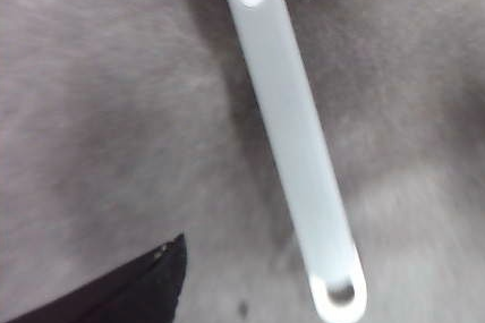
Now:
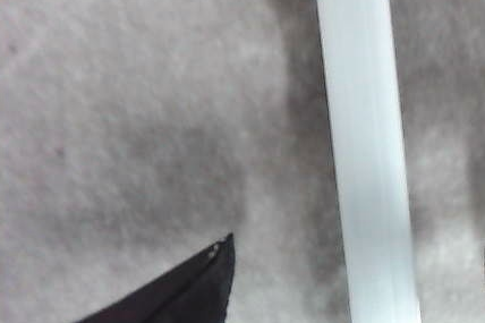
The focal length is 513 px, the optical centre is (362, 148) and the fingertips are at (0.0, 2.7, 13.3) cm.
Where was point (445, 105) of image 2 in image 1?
[351, 98]
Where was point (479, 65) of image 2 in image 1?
[370, 63]
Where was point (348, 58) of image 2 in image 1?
[268, 72]
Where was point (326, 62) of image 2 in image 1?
[253, 78]
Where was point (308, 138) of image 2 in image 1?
[252, 141]
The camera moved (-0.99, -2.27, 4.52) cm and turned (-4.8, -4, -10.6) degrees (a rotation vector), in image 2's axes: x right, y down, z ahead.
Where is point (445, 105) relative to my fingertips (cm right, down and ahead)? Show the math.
Match in image 1: (351, 98)
Lens distortion: small
With the camera's turn undone = (351, 98) rotated by (4.8, 4, 10.6) degrees = (400, 56)
Shift in y = 56 − 105 = -49 px
Pixels from centre = 56 − 148 = -92 px
Depth = (focal length × move down − pixels from centre × move ahead) ÷ shift = (513 × (-2.27) − (-92) × 4.52) ÷ (-49) = (-1164.51 − (-415.84)) ÷ (-49) = -748.67 ÷ (-49) = 15.3 cm
Right of the camera = (x − centre x) × depth ÷ focal length = (445 − 362) × 15.3 ÷ 513 = 2.5 cm
Down from the camera = (y − centre y) × depth ÷ focal length = (105 − 148) × 15.3 ÷ 513 = -1.3 cm
Offset = (right, down, depth) − fingertips = (2.5, -1.3, 15.3) − (0.0, 2.7, 13.3) = (2.5, -4.0, 2.0) cm
Between the fingers? no
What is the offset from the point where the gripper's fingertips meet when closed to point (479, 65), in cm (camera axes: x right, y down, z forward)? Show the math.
Match in image 1: (370, 63)
Lens distortion: small
With the camera's turn undone = (370, 63) rotated by (4.8, 4, 10.6) degrees = (426, 24)
Shift in x = 426 − 479 = -53 px
Pixels from centre = 426 − 362 = 64 px
Depth = (focal length × move right − pixels from centre × move ahead) ÷ shift = (513 × (-0.99) − 64 × 4.52) ÷ (-53) = (-507.87 − 289.28) ÷ (-53) = -797.15 ÷ (-53) = 15.0 cm
Right of the camera = (x − centre x) × depth ÷ focal length = (479 − 362) × 15.0 ÷ 513 = 3.4 cm
Down from the camera = (y − centre y) × depth ÷ focal length = (65 − 148) × 15.0 ÷ 513 = -2.4 cm
Offset = (right, down, depth) − fingertips = (3.4, -2.4, 15.0) − (0.0, 2.7, 13.3) = (3.4, -5.1, 1.7) cm
Between the fingers? no
